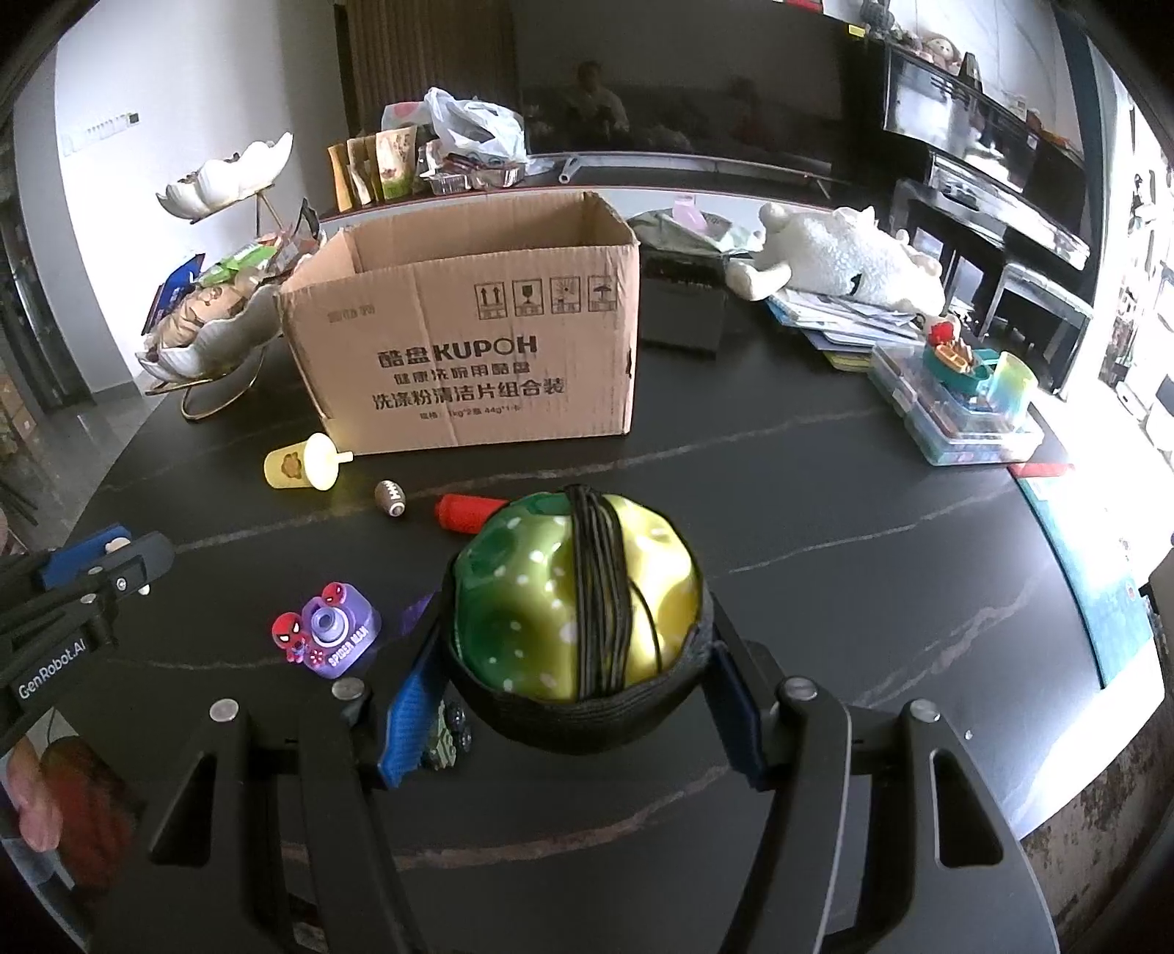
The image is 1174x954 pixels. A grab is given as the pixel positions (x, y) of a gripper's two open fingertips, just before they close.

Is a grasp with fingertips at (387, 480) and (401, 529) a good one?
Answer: No

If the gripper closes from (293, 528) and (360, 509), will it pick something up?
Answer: No

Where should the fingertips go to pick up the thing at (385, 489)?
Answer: [[369, 503], [419, 507]]

